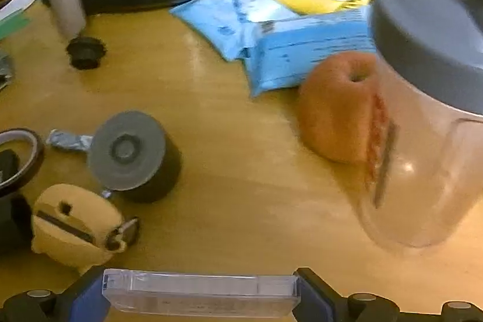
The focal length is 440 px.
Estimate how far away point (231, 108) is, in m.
0.358
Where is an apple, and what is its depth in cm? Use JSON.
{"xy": [335, 93], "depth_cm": 27.0}
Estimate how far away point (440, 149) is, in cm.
16.9
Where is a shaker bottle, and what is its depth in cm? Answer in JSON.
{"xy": [471, 38], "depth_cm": 12.1}
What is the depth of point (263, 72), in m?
0.347
